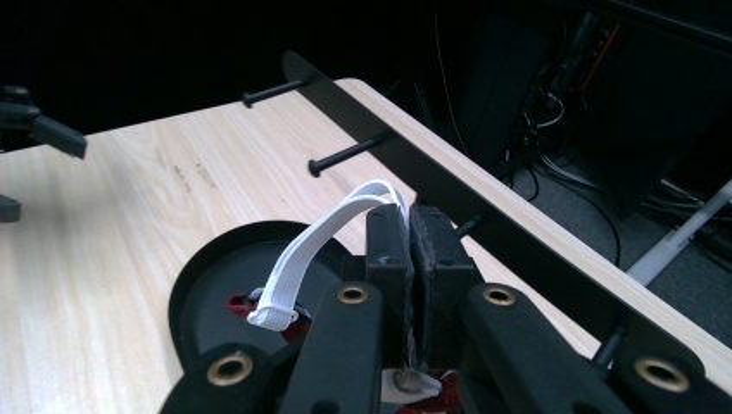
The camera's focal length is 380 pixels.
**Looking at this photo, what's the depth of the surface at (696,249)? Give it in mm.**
1356

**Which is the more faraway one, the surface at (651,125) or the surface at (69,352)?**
surface at (651,125)

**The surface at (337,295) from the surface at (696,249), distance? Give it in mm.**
1775

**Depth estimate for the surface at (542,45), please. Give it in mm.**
1104

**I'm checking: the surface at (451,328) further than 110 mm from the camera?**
Nope.

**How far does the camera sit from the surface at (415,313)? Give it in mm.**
84

